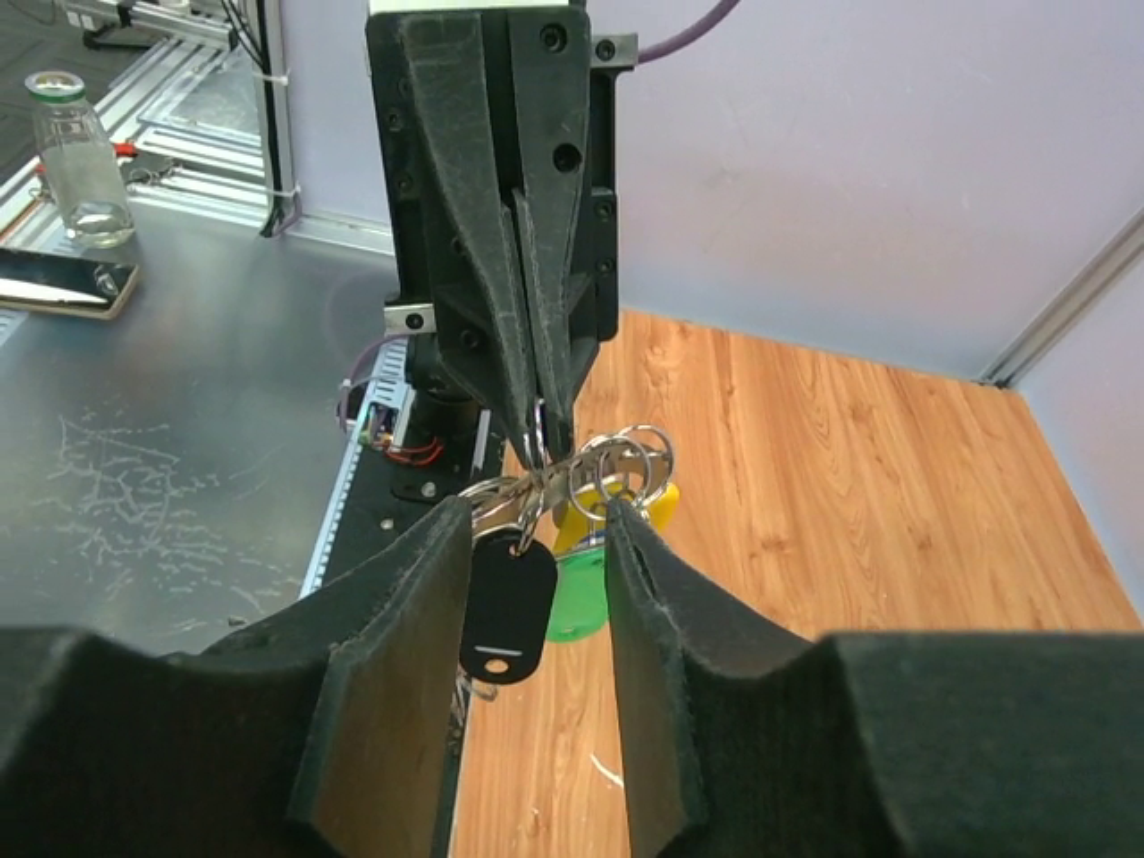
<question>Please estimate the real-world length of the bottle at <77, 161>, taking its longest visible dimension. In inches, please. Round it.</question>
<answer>7 inches.</answer>
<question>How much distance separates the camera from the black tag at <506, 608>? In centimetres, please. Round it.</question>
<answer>17 centimetres.</answer>
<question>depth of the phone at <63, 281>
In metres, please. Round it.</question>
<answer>0.70 metres.</answer>
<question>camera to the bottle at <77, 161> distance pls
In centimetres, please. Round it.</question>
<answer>71 centimetres.</answer>
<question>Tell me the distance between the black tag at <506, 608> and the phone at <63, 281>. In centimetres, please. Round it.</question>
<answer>76 centimetres.</answer>
